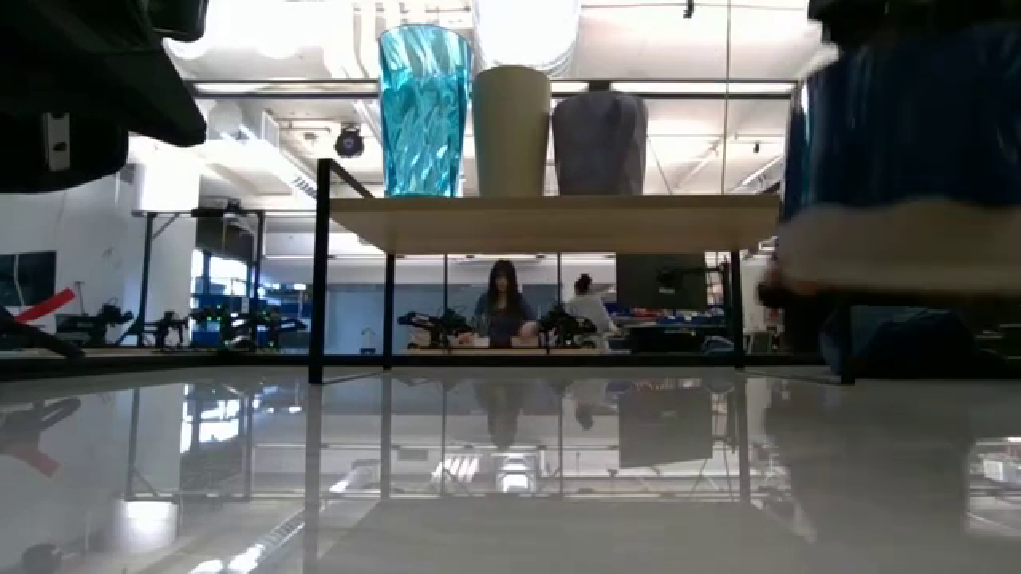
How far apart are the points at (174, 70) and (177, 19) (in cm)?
9.0
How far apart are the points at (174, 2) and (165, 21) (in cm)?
1.2
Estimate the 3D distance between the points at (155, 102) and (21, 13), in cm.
4.7
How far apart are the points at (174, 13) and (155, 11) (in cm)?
0.9
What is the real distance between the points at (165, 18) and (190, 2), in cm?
1.5
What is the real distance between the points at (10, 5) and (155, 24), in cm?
9.4
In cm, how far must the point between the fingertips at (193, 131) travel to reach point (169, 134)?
0.8
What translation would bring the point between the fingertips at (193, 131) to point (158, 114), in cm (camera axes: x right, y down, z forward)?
-0.8, -0.4, -0.8
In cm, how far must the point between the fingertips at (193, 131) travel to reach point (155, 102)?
1.5
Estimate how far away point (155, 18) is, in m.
0.264
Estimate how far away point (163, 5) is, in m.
0.262
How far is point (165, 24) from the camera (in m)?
0.269
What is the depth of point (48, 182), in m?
0.258
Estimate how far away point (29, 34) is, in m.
0.186
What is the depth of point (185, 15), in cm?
27.1
